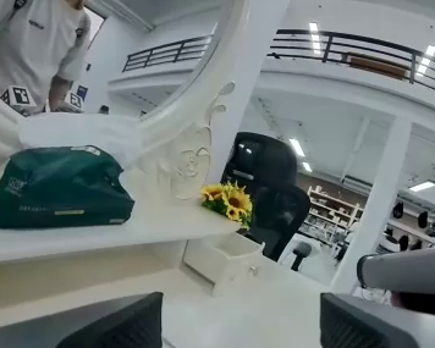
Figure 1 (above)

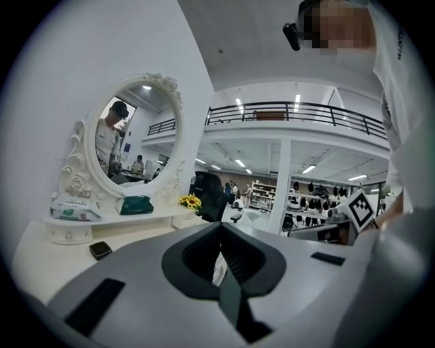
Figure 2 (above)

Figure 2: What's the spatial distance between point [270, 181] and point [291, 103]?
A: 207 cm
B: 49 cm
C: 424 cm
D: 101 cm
C
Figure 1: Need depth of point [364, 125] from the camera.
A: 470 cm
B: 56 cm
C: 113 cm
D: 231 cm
D
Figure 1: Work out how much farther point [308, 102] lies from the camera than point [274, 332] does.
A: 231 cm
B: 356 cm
A
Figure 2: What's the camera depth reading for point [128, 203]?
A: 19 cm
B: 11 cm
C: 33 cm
C
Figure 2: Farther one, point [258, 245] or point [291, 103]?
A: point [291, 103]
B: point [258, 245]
A
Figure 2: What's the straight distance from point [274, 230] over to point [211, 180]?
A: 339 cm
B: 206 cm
B
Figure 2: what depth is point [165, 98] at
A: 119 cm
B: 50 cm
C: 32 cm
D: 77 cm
B
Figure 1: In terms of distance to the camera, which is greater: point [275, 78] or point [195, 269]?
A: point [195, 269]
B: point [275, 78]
B
